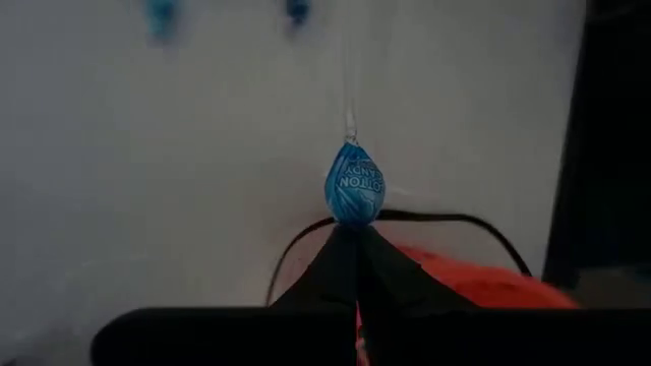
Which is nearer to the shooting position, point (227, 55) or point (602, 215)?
point (227, 55)

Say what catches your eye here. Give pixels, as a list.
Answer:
- large orange plastic bucket (478, 287)

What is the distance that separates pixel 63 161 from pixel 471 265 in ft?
1.132

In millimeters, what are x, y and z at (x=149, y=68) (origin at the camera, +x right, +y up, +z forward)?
(-139, 92, 253)

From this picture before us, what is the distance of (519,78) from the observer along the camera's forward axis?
30.3 centimetres

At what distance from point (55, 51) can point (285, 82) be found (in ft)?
0.561

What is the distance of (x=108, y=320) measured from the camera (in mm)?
259

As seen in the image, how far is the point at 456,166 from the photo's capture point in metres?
0.297

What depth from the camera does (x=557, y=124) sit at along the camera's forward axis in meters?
0.311

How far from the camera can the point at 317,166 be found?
0.912 feet

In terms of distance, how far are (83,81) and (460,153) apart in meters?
0.312

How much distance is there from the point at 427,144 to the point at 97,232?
0.280m

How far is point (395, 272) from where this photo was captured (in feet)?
0.235

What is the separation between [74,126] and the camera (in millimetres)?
247

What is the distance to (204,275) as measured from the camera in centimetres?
26.8

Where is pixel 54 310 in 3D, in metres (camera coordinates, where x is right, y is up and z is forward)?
(-0.212, -0.096, 0.252)
